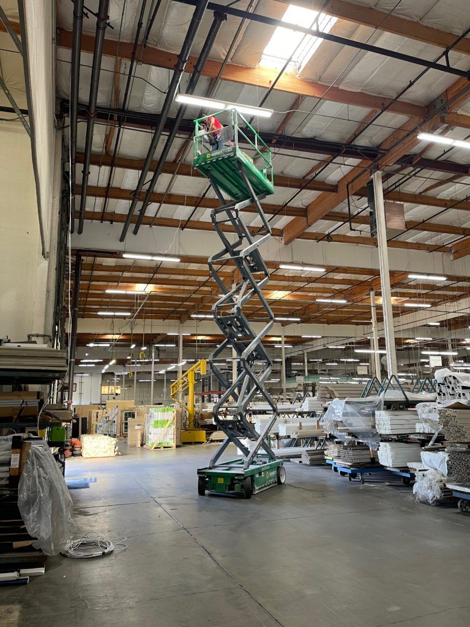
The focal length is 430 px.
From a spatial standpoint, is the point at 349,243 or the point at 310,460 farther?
the point at 349,243

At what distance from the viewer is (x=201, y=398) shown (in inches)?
1459

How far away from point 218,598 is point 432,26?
9.94 metres

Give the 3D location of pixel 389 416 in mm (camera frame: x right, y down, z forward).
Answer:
(3267, 2167, 9109)

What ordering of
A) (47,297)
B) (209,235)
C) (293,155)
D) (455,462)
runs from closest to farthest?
(455,462)
(47,297)
(293,155)
(209,235)

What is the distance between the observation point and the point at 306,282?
21156mm

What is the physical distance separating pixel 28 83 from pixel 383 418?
8510mm

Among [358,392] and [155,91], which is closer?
[155,91]

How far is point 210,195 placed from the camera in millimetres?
13938

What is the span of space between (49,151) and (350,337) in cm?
2764

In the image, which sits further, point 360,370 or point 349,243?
point 360,370

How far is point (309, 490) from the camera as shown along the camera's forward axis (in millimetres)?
8680

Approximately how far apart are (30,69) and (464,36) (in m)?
8.39

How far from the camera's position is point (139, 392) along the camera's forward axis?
150 ft

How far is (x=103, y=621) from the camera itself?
3.42 metres

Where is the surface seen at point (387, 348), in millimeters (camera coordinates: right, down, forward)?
(4130, 956, 11703)

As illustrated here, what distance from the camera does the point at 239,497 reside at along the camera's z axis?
8016mm

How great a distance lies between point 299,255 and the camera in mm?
16688

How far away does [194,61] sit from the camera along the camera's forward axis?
8.71 meters

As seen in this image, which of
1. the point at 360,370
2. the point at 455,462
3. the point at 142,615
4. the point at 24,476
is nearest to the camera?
the point at 142,615

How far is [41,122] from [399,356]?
39.8m

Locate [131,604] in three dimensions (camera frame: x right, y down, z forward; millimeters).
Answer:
(-893, 2505, 3709)

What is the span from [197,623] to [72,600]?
1.23 m
